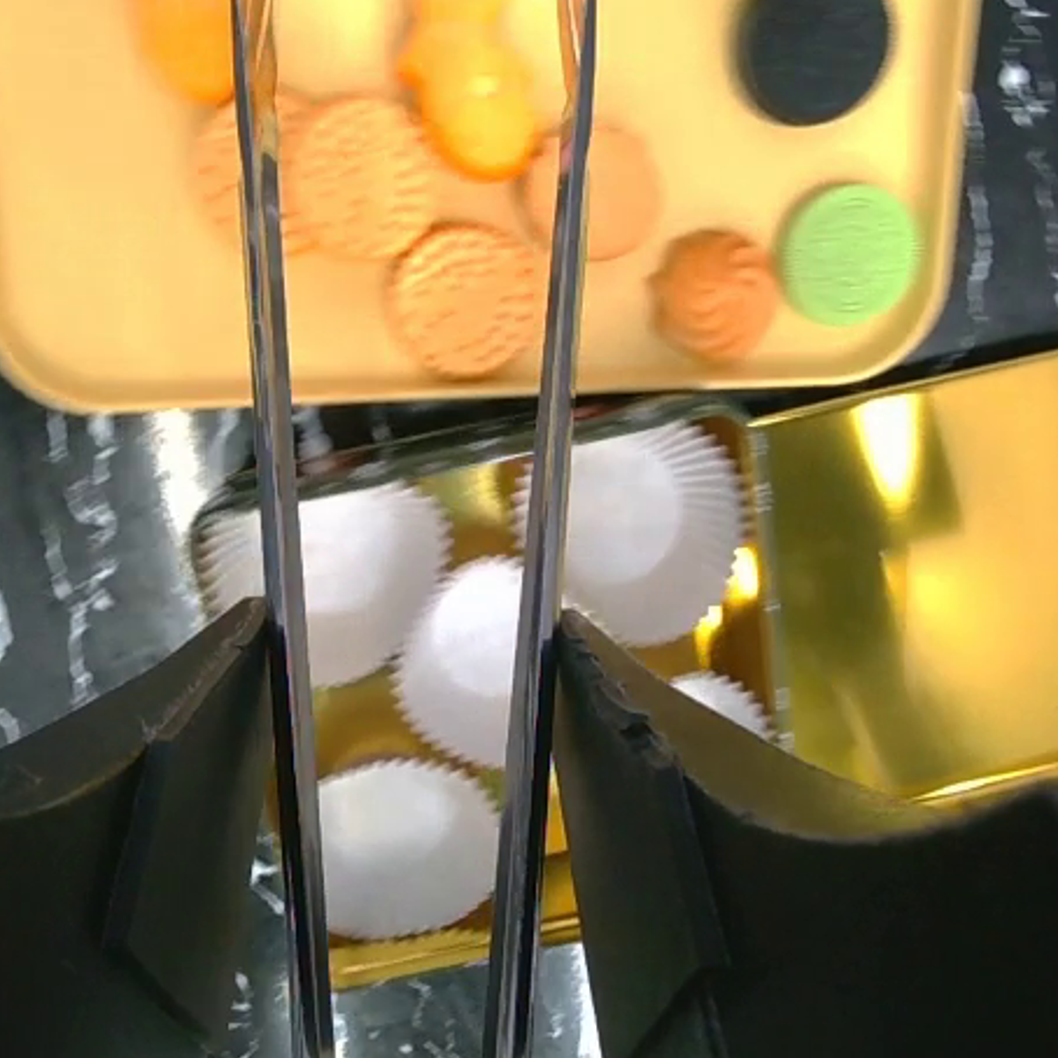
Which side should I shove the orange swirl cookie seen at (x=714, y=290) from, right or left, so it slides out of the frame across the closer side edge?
left
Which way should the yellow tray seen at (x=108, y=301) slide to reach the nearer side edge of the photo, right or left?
left
